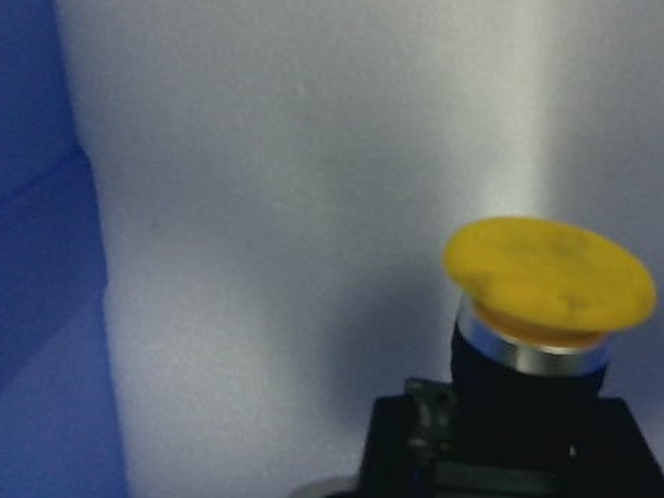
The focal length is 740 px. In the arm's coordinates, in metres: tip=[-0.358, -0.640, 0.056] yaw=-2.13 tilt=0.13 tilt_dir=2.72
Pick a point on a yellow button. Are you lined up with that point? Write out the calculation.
Yellow button: pixel (545, 281)
Where the gripper would land: (498, 441)
Offset right in the image ≈ 0.008 m
Offset up in the image ≈ 0.040 m
Image right, in the arm's axes = (cos(yaw), sin(yaw)) = (cos(-2.13), sin(-2.13)) = (-0.531, -0.848)
Image up, in the arm's axes = (-sin(yaw), cos(yaw)) = (0.848, -0.531)
Move = offset right × image right + offset up × image up = 0.008 × (-0.531, -0.848) + 0.040 × (0.848, -0.531) = (0.030, -0.028) m
Goal = tip + move = (-0.358, -0.640) + (0.030, -0.028) = (-0.328, -0.668) m
Length of the move = √(0.030² + (-0.028)²) = 0.041 m
Lined up (within 0.02 m)? 0.041 ≥ 0.02, so no
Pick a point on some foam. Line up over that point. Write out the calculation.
Foam: pixel (367, 23)
Where the gripper would land: (498, 441)
Offset right in the image ≈ -0.025 m
Offset up in the image ≈ 0.088 m
Image right, in the arm's axes = (cos(yaw), sin(yaw)) = (cos(-2.13), sin(-2.13)) = (-0.531, -0.848)
Image up, in the arm's axes = (-sin(yaw), cos(yaw)) = (0.848, -0.531)
Move = offset right × image right + offset up × image up = -0.025 × (-0.531, -0.848) + 0.088 × (0.848, -0.531) = (0.088, -0.026) m
Goal = tip + move = (-0.358, -0.640) + (0.088, -0.026) = (-0.270, -0.666) m
Length of the move = √(0.088² + (-0.026)²) = 0.092 m
Lined up to begin with (within 0.02 m)? 0.092 ≥ 0.02, so no
